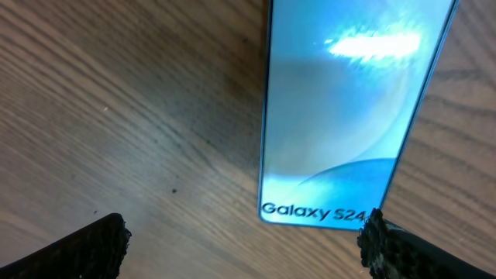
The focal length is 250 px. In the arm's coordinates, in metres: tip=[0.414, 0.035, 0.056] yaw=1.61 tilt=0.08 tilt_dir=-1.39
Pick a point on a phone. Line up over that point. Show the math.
Phone: pixel (353, 49)
Where the gripper would land: (255, 148)
Offset right in the picture ≈ 0.042 m
Offset up in the picture ≈ 0.059 m
Picture right, in the arm's axes = (cos(yaw), sin(yaw)) = (cos(1.61), sin(1.61)) = (-0.039, 0.999)
Picture up, in the arm's axes = (-sin(yaw), cos(yaw)) = (-0.999, -0.039)
Move = offset right × picture right + offset up × picture up = 0.042 × (-0.039, 0.999) + 0.059 × (-0.999, -0.039) = (-0.061, 0.040) m
New position = tip + move = (0.414, 0.035) + (-0.061, 0.040) = (0.353, 0.075) m
Distance to move = √((-0.061)² + 0.040²) = 0.073 m
Lined up before the move (within 0.02 m)? 0.073 ≥ 0.02, so no
